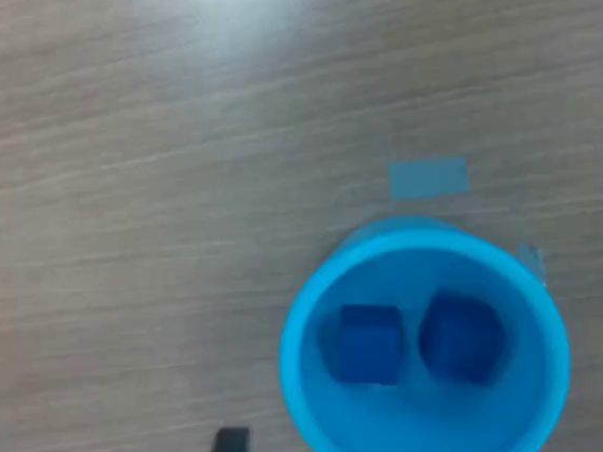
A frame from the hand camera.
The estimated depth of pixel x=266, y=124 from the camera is 0.29 m.
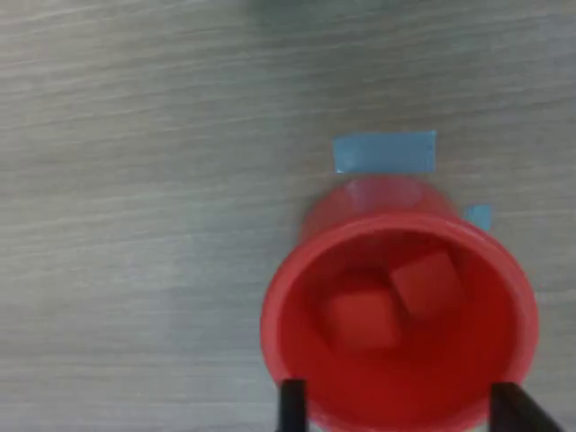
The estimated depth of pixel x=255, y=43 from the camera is 0.23 m.
